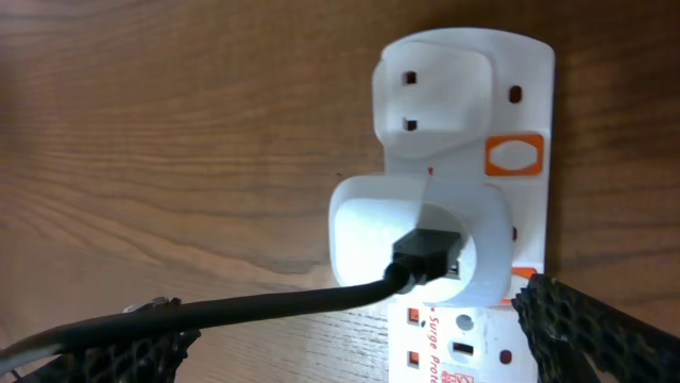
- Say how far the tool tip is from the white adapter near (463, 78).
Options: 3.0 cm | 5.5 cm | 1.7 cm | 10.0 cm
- 10.0 cm
